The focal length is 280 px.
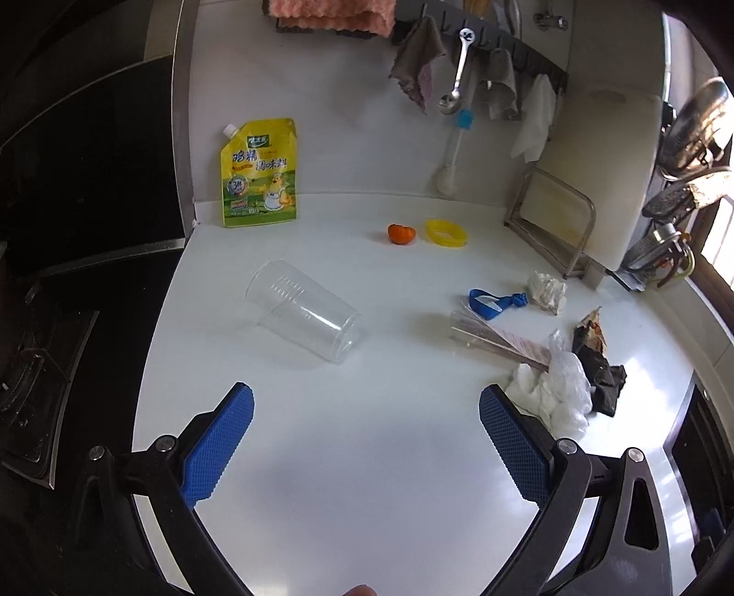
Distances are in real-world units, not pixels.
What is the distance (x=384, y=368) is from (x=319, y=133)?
38.2 cm

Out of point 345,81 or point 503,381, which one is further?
point 345,81

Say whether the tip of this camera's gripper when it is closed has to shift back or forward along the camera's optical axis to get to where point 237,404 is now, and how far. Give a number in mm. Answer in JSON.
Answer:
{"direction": "back", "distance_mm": 35}

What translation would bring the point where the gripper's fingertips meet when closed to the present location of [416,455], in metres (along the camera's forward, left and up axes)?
(0.064, -0.039, -0.081)

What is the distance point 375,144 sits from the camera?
43.3 cm

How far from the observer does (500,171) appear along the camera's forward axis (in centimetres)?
52.0

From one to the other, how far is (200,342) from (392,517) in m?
0.23

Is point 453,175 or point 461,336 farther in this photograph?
point 453,175

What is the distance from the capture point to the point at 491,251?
19.02 inches

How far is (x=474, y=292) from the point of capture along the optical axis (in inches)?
13.66

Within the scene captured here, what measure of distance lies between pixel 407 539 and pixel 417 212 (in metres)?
0.53

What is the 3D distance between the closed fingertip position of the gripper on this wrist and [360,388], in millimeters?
112

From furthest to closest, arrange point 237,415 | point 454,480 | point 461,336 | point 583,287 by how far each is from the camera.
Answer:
point 583,287 > point 461,336 > point 454,480 > point 237,415

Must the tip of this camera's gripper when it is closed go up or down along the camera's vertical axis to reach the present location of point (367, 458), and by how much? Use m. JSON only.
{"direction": "down", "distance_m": 0.079}

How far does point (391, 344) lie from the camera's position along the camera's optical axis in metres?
0.28

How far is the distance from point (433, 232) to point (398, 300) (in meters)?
0.20

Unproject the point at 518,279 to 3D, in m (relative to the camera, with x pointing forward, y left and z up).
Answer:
(0.420, -0.252, 0.044)

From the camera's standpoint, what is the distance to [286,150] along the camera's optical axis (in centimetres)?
38.9

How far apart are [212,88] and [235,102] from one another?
0.162ft

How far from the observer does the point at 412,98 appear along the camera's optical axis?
324 millimetres

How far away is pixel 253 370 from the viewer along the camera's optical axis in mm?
232

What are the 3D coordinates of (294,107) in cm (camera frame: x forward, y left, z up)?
(35.2, 11.5, 31.4)

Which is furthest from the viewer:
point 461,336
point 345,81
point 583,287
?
point 583,287

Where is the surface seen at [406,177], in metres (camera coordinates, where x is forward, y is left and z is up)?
(0.492, -0.076, 0.246)

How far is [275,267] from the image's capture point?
9.60 inches

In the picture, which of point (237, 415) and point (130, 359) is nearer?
point (237, 415)

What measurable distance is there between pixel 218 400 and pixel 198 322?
0.10 meters
